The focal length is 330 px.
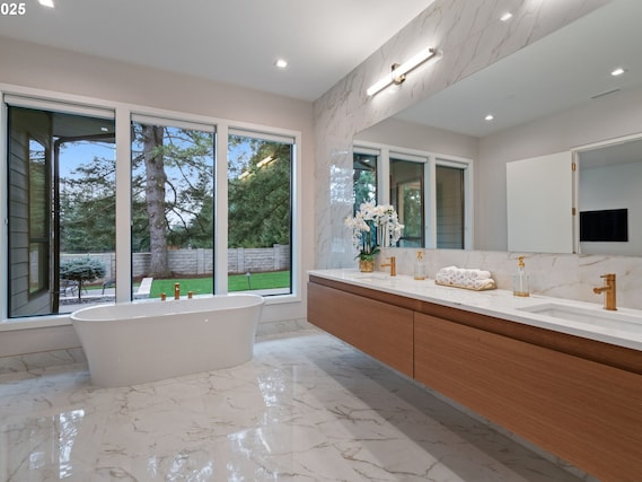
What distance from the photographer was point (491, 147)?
2.02 m

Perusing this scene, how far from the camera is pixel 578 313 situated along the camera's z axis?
4.69 feet

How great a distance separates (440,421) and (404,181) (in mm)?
1758

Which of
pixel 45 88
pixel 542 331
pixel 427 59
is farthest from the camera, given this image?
pixel 45 88

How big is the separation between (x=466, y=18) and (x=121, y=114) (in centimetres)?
307

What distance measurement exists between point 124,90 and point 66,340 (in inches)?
93.2

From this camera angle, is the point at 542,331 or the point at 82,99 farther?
the point at 82,99

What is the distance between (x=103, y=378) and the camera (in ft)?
8.57

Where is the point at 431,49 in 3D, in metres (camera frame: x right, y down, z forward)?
(0.79, -1.37, 2.35)

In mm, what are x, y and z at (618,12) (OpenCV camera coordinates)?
(1306, -998, 1407)

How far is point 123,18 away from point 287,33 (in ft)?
4.05

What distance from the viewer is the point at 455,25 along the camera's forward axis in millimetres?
2183

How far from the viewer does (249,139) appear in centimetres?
394

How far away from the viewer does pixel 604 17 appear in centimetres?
145

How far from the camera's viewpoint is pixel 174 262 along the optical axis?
11.9ft

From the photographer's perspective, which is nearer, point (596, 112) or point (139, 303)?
point (596, 112)

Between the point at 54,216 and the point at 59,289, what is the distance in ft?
2.25

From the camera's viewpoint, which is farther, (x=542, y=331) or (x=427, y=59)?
(x=427, y=59)

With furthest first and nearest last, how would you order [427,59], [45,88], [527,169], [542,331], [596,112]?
[45,88], [427,59], [527,169], [596,112], [542,331]

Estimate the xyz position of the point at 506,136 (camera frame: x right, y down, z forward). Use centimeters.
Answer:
(110, -62, 194)

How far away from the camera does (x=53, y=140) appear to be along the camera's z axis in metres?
3.21

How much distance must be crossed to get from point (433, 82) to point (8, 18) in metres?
3.24

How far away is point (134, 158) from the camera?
343 cm
